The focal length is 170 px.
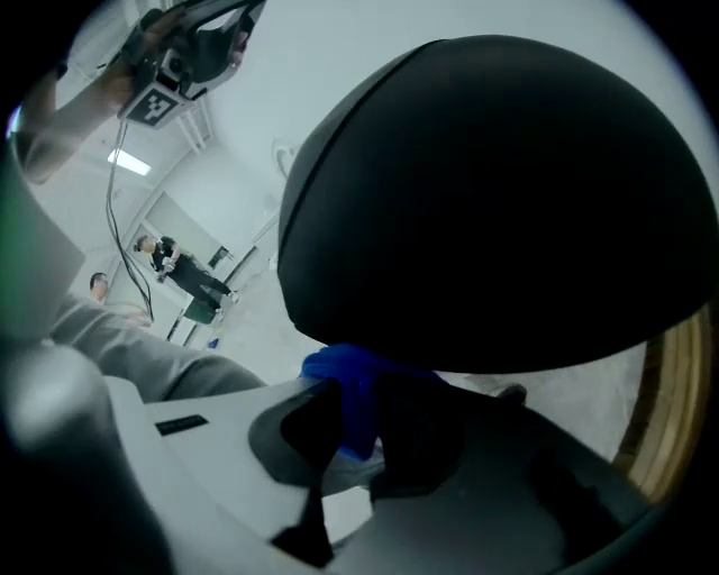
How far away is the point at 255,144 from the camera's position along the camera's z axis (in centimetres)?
149.9

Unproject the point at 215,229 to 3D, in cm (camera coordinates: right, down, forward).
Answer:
(-309.4, -124.7, 281.7)

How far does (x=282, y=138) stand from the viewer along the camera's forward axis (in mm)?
540

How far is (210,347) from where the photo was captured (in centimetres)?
169.2

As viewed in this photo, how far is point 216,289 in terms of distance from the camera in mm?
2045

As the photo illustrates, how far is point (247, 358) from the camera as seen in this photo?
1139mm

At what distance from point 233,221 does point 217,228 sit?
381 mm

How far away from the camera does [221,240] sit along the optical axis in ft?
9.844

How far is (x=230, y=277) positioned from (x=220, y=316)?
144.2cm

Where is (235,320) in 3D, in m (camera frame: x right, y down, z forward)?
(-1.504, 0.384, 1.732)

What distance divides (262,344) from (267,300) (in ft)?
1.726

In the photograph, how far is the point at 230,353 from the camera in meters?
1.346

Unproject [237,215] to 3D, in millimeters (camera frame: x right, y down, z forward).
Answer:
(-2590, -1539, 2917)

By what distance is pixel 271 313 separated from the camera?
1.354 metres

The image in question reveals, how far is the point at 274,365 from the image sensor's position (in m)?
0.948
